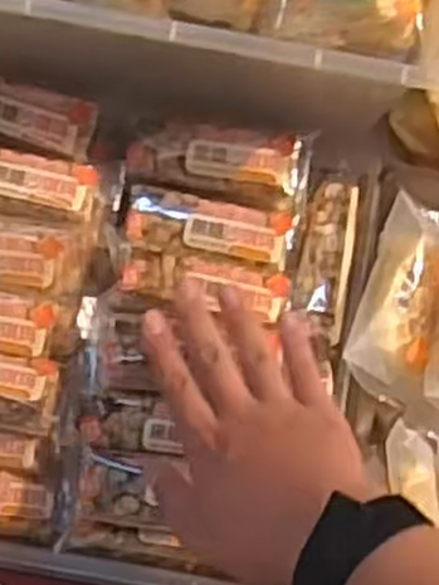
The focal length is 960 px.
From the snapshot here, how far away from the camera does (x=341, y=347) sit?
596 millimetres

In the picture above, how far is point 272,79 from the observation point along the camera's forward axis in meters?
0.608

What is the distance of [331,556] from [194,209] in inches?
10.60

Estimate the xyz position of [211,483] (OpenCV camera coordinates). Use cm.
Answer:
(-0.4, 9.7, 48.1)

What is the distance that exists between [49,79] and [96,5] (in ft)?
0.304

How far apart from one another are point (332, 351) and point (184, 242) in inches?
4.54

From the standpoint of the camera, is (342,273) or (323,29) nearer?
(323,29)

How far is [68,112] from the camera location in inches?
23.98

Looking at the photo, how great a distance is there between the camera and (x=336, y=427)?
1.641ft

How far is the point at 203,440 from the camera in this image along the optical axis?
0.505m

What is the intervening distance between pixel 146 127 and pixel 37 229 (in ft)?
0.319

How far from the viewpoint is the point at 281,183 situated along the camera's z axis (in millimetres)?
613

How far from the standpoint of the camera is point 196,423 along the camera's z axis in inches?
20.05

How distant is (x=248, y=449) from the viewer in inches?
19.01

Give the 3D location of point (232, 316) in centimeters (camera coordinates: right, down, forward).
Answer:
(0.7, 1.4, 54.7)

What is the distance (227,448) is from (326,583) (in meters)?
0.098

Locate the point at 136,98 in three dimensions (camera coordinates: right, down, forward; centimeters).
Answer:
(-5.2, -11.7, 61.5)

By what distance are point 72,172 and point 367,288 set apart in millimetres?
195

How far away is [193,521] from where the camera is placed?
478mm
